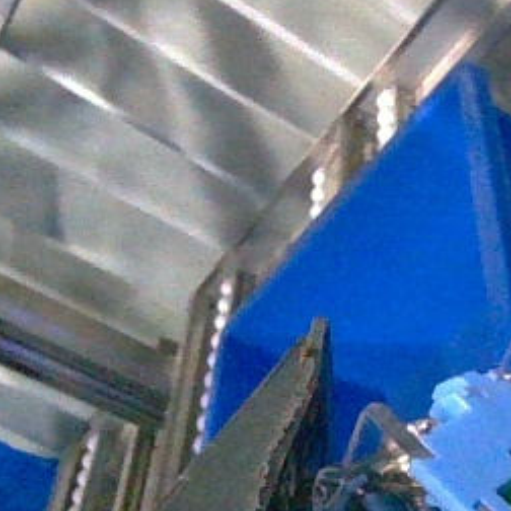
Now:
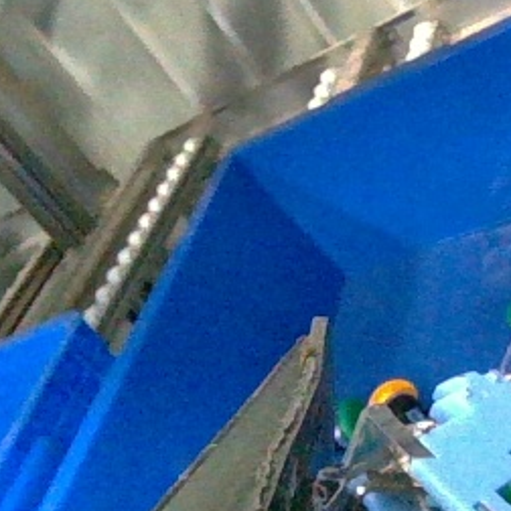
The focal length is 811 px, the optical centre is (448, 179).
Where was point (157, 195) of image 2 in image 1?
[212, 350]
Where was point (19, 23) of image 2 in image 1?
[34, 239]
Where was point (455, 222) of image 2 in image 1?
[460, 310]
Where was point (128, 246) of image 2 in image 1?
[203, 411]
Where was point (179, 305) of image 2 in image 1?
out of view
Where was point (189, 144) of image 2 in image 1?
[225, 287]
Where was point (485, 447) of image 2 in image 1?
moved
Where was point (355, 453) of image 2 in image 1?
on the gripper
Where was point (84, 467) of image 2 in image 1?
out of view
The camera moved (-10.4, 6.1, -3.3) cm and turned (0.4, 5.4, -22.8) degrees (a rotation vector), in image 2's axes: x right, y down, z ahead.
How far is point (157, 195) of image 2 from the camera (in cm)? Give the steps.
Match in image 1: (212, 350)
Lens distortion: small
With the camera's turn undone = (212, 350) rotated by (-0.4, -5.4, 22.8) degrees = (77, 238)
Disparity in x = 77 − 157 = -80 px
Pixels from centre = 77 − 448 = -371 px
Depth = (focal length × move right − pixels from centre × move ahead) ÷ disparity = (811 × (-10.4) − (-371) × (-3.3)) ÷ (-80) = (-8434.4 − 1224.3) ÷ (-80) = -9658.7 ÷ (-80) = 120.7 cm
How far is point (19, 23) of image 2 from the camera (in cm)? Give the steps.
Match in image 1: (34, 239)
Lens distortion: small
With the camera's turn undone = (34, 239) rotated by (-0.4, -5.4, 22.8) degrees = (-57, 58)
Disparity in x = -57 − 19 = -76 px
Pixels from centre = -57 − 448 = -505 px
Depth = (focal length × move right − pixels from centre × move ahead) ÷ disparity = (811 × (-10.4) − (-505) × (-3.3)) ÷ (-76) = (-8434.4 − 1666.5) ÷ (-76) = -10100.9 ÷ (-76) = 132.9 cm
